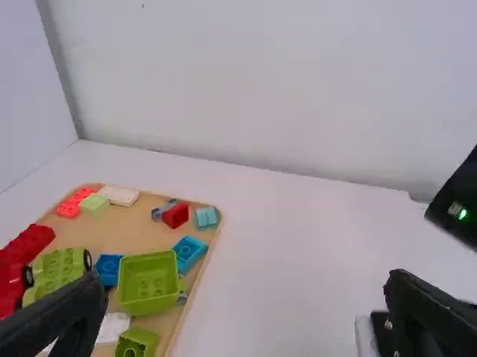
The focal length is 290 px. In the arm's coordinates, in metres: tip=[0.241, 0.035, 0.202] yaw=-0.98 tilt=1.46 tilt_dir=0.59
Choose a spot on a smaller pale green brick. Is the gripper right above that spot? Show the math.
Smaller pale green brick: pixel (95, 204)
Spot straight below the gripper: below the picture
Gap right in the picture ~ -0.225 m
Gap up in the picture ~ 0.302 m
Picture right, in the arm's axes = (cos(yaw), sin(yaw)) = (cos(-0.98), sin(-0.98)) = (0.557, -0.830)
Picture up, in the arm's axes = (-sin(yaw), cos(yaw)) = (0.830, 0.557)
Move = gap right * picture right + gap up * picture up = -0.225 * (0.557, -0.830) + 0.302 * (0.830, 0.557) = (0.125, 0.355) m
Goal = tip + move = (0.241, 0.035) + (0.125, 0.355) = (0.366, 0.390) m
Distance to move = sqrt(0.125**2 + 0.355**2) = 0.376 m
Lined up (within 0.02 m)? 0.376 >= 0.02, so no
